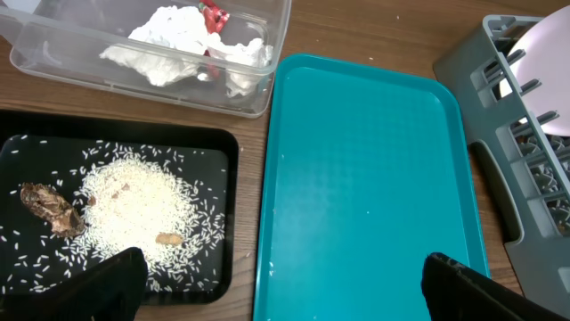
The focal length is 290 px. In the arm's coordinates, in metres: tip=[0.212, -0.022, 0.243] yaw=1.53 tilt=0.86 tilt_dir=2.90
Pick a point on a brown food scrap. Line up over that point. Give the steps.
Brown food scrap: at (44, 201)
Where the gripper would land: (234, 273)
Offset right in the picture: about -0.191 m
Offset up in the picture: about 0.062 m
Picture right, in the arm's axes = (cos(yaw), sin(yaw)) = (cos(1.53), sin(1.53)) = (0.041, 0.999)
Picture up, in the arm's axes = (-sin(yaw), cos(yaw)) = (-0.999, 0.041)
Move = offset right * picture right + offset up * picture up = -0.191 * (0.041, 0.999) + 0.062 * (-0.999, 0.041) = (-0.070, -0.188) m
Goal = tip + move = (0.212, -0.022) + (-0.070, -0.188) = (0.142, -0.210) m
Distance to move = sqrt((-0.070)^2 + (-0.188)^2) = 0.201 m
Lined up to begin with (within 0.02 m)? 0.201 >= 0.02, so no
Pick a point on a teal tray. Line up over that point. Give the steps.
Teal tray: at (369, 206)
Where the gripper would land: (234, 273)
Offset right in the picture: about 0.170 m
Offset up in the picture: about 0.084 m
Picture right, in the arm's axes = (cos(yaw), sin(yaw)) = (cos(1.53), sin(1.53)) = (0.041, 0.999)
Picture up, in the arm's axes = (-sin(yaw), cos(yaw)) = (-0.999, 0.041)
Move = offset right * picture right + offset up * picture up = 0.170 * (0.041, 0.999) + 0.084 * (-0.999, 0.041) = (-0.077, 0.173) m
Goal = tip + move = (0.212, -0.022) + (-0.077, 0.173) = (0.135, 0.151) m
Distance to move = sqrt((-0.077)^2 + 0.173^2) = 0.189 m
Lined up to begin with (within 0.02 m)? 0.189 >= 0.02, so no
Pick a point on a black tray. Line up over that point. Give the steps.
Black tray: at (69, 133)
Where the gripper would land: (234, 273)
Offset right in the picture: about -0.197 m
Offset up in the picture: about 0.146 m
Picture right, in the arm's axes = (cos(yaw), sin(yaw)) = (cos(1.53), sin(1.53)) = (0.041, 0.999)
Picture up, in the arm's axes = (-sin(yaw), cos(yaw)) = (-0.999, 0.041)
Move = offset right * picture right + offset up * picture up = -0.197 * (0.041, 0.999) + 0.146 * (-0.999, 0.041) = (-0.154, -0.191) m
Goal = tip + move = (0.212, -0.022) + (-0.154, -0.191) = (0.058, -0.213) m
Distance to move = sqrt((-0.154)^2 + (-0.191)^2) = 0.245 m
Lined up to begin with (within 0.02 m)? 0.245 >= 0.02, so no
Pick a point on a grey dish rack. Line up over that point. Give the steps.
Grey dish rack: at (523, 156)
Where the gripper would land: (234, 273)
Offset right in the picture: about 0.368 m
Offset up in the picture: about 0.147 m
Picture right, in the arm's axes = (cos(yaw), sin(yaw)) = (cos(1.53), sin(1.53)) = (0.041, 0.999)
Picture up, in the arm's axes = (-sin(yaw), cos(yaw)) = (-0.999, 0.041)
Move = offset right * picture right + offset up * picture up = 0.368 * (0.041, 0.999) + 0.147 * (-0.999, 0.041) = (-0.132, 0.374) m
Goal = tip + move = (0.212, -0.022) + (-0.132, 0.374) = (0.080, 0.352) m
Distance to move = sqrt((-0.132)^2 + 0.374^2) = 0.397 m
Lined up to begin with (within 0.02 m)? 0.397 >= 0.02, so no
